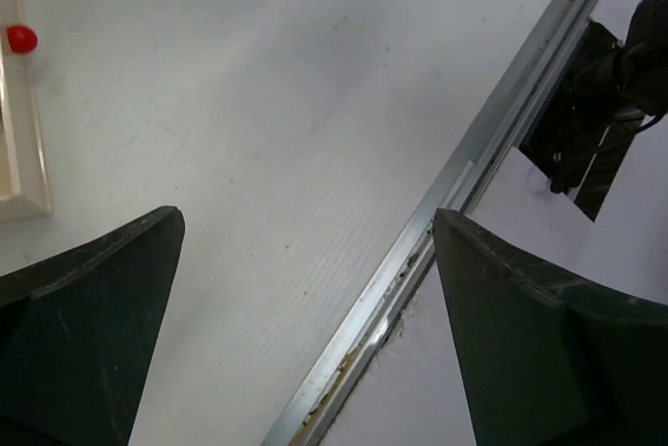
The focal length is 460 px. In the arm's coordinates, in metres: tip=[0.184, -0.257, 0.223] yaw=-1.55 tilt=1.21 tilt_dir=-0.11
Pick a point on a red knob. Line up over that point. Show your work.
Red knob: at (22, 39)
Going straight down, the gripper lands at: (224, 271)
Offset right in the image ~ -0.142 m
Offset up in the image ~ 0.136 m
Image right, in the arm's axes = (cos(yaw), sin(yaw)) = (cos(-1.55), sin(-1.55)) = (0.021, -1.000)
Image up, in the arm's axes = (-sin(yaw), cos(yaw)) = (1.000, 0.021)
Move = offset right * image right + offset up * image up = -0.142 * (0.021, -1.000) + 0.136 * (1.000, 0.021) = (0.133, 0.145) m
Target = tip + move = (0.184, -0.257) + (0.133, 0.145) = (0.317, -0.112) m
Length of the move = sqrt(0.133**2 + 0.145**2) = 0.197 m
Lined up before moving (within 0.02 m)? 0.197 >= 0.02, so no
